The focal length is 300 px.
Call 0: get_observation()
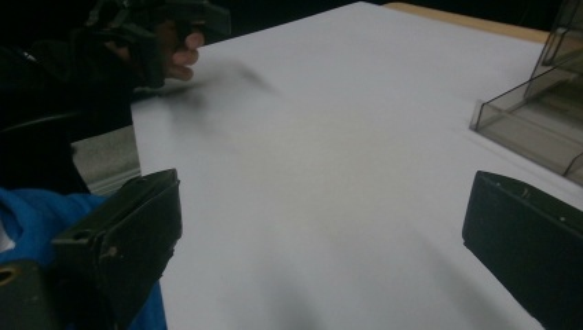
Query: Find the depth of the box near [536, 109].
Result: 27.9 cm
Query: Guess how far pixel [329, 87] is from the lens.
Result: 36.9 cm
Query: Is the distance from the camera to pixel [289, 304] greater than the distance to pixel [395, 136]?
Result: No
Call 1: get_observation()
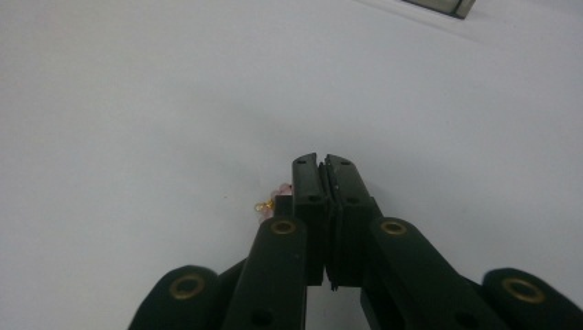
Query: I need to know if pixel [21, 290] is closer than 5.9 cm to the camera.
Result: No
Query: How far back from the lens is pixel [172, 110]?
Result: 14.9 cm
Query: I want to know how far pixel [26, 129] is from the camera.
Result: 14.5 cm
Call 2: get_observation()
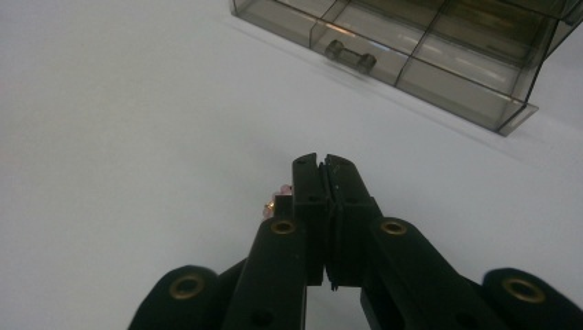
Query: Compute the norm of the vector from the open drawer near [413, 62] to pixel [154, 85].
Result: 18.0 cm
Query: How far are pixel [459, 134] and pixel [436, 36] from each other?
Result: 9.3 cm
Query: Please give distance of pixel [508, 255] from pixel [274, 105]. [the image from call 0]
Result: 30.5 cm
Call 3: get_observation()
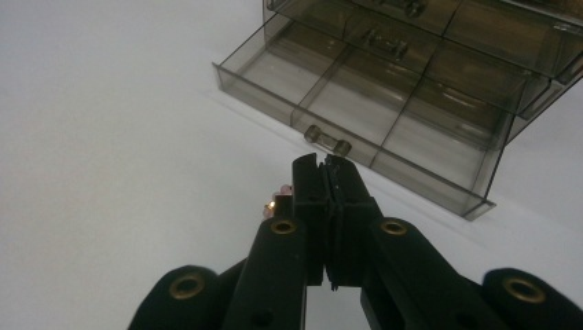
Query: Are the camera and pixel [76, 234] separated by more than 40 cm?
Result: No
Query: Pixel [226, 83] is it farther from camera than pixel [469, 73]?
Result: Yes
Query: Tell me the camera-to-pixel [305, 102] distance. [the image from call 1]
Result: 15.1 cm
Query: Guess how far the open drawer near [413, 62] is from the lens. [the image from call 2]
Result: 19.2 cm
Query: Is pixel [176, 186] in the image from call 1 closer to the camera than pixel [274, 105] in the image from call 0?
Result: Yes
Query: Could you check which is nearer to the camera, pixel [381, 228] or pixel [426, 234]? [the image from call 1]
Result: Pixel [381, 228]
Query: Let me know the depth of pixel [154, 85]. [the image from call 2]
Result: 21.7 cm
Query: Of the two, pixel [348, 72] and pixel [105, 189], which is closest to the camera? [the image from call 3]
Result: Pixel [105, 189]
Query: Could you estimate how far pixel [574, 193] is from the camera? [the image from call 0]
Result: 20.7 cm
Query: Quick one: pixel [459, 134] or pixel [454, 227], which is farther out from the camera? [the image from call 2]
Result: Pixel [459, 134]
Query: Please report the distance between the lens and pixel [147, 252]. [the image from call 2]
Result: 16.2 cm
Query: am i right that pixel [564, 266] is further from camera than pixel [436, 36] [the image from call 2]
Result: No
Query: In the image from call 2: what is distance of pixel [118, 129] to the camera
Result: 19.9 cm
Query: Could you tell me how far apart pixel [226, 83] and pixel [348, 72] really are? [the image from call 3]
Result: 11.4 cm
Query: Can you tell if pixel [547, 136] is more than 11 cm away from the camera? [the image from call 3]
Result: Yes
